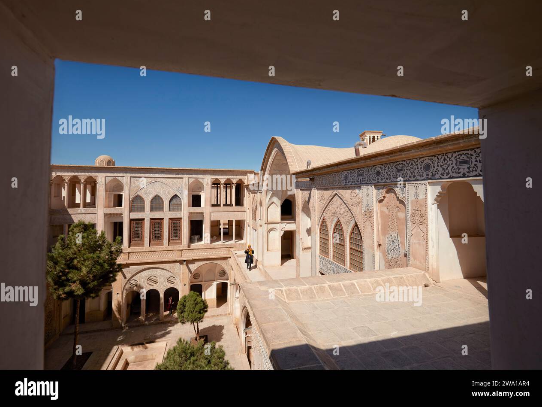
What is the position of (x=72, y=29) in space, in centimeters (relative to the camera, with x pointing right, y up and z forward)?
(-56, 49, 76)

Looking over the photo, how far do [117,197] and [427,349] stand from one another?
64.5 feet

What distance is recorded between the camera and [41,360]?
86 centimetres

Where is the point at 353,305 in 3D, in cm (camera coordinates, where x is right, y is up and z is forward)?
(133, -165, 439)

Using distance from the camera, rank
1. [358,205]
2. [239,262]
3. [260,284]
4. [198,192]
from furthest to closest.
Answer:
[198,192] → [239,262] → [358,205] → [260,284]

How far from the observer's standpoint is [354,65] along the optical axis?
100cm

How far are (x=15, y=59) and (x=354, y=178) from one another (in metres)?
7.55

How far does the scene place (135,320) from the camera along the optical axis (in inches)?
592

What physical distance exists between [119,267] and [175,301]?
517cm

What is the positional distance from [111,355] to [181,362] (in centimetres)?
596

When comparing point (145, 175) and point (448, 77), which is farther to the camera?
point (145, 175)

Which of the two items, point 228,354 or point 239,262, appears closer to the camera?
point 228,354

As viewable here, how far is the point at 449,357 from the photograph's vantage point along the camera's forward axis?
9.38 feet

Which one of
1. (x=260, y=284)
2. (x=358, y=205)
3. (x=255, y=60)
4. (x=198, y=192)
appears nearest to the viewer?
(x=255, y=60)

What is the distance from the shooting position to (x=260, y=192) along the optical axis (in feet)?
49.6

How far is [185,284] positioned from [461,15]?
1704cm

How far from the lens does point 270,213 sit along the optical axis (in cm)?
1460

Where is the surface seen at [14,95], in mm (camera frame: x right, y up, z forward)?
(-680, 287, 720)

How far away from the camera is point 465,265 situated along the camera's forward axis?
528 centimetres

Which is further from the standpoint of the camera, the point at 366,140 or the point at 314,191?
the point at 366,140

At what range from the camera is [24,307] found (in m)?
0.77

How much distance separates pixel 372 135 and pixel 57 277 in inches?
659

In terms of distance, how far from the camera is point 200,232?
19339 mm
